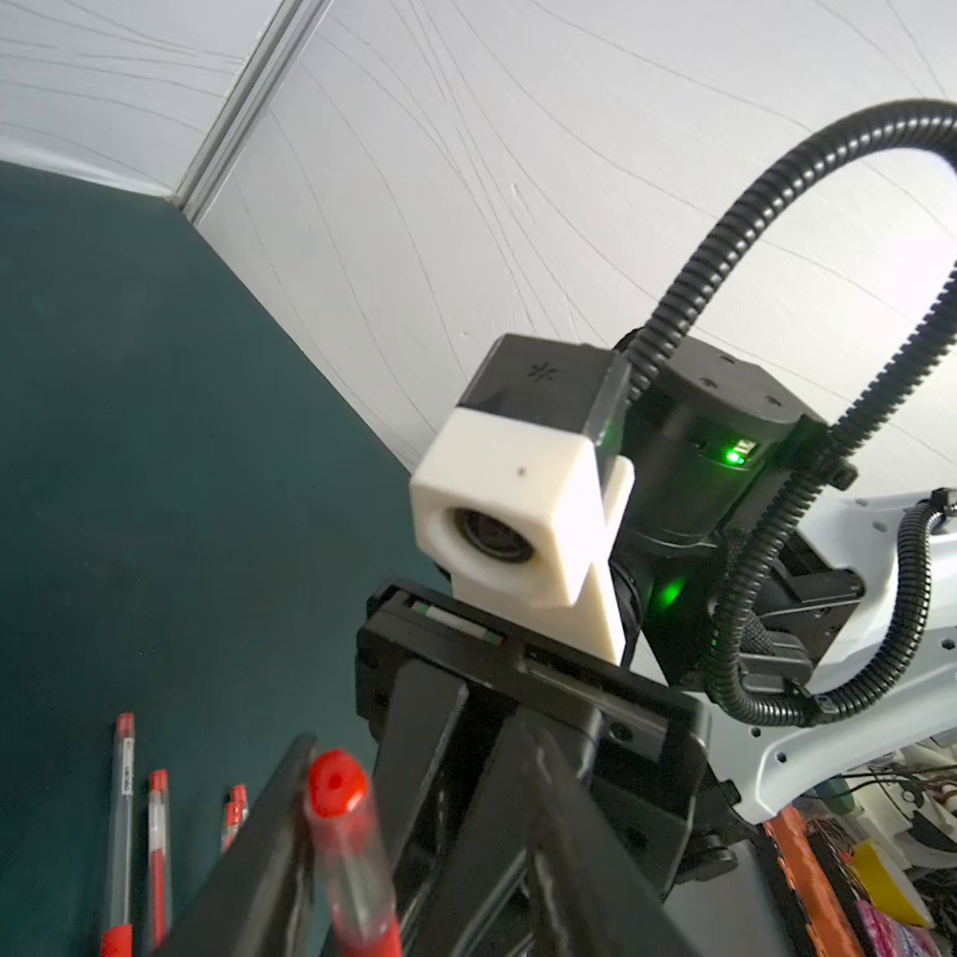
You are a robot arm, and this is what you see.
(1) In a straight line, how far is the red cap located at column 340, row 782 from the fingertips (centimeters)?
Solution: Measured from the fingertips, the red cap located at column 340, row 782 is 2.8 centimeters away.
